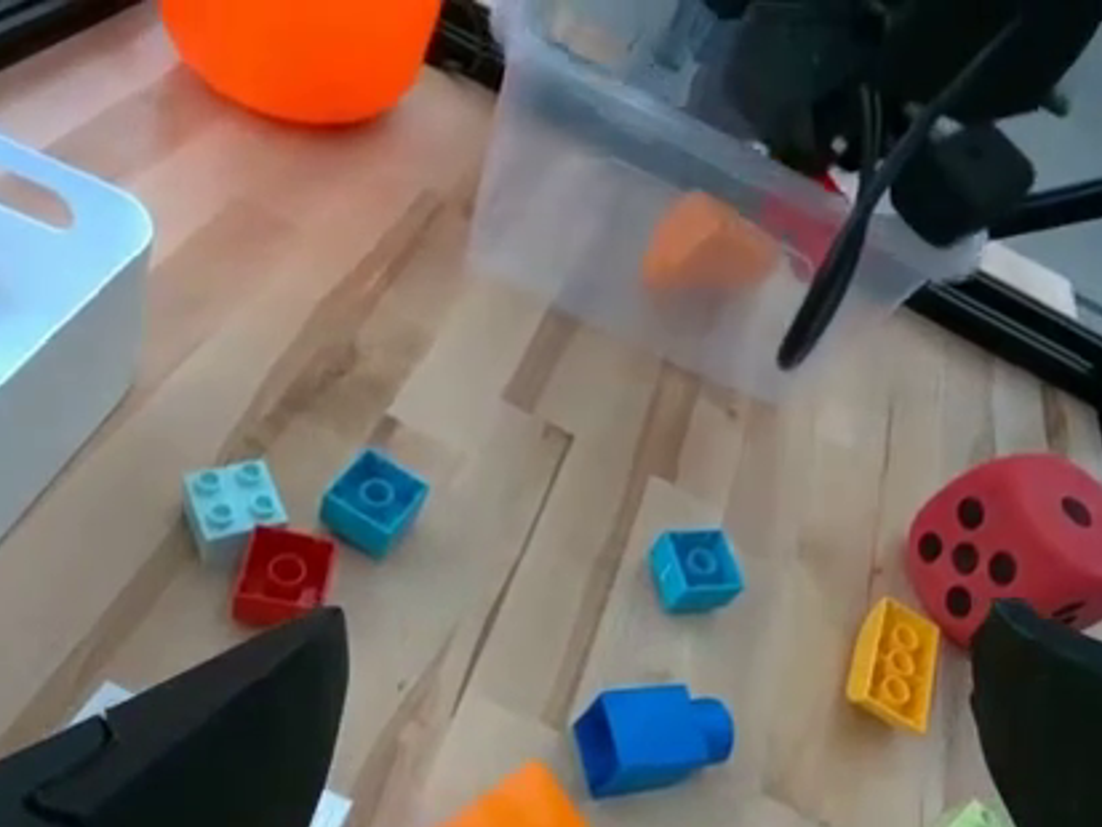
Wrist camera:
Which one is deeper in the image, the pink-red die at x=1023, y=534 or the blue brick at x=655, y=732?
The pink-red die
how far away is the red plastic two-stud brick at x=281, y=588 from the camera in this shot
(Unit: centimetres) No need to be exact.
Around 32 cm
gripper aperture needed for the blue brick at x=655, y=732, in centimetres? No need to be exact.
Around 4 cm
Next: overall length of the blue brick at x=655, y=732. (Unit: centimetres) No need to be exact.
Around 6 cm
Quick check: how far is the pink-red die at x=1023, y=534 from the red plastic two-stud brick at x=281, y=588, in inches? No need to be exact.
Around 13 in
